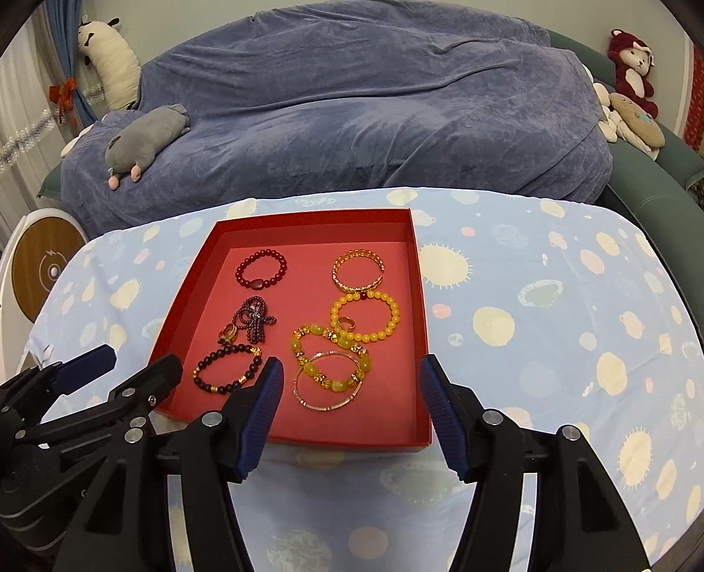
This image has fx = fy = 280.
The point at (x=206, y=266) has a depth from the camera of 30.9 centimetres.
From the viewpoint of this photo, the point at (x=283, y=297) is 30.3 centimetres away.
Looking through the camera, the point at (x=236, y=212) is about 42.3 centimetres away.
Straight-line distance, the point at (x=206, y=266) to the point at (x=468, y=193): 39.0 centimetres.
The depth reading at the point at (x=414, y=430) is 20.4 centimetres.
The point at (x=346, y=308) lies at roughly 28.7 centimetres from the camera.
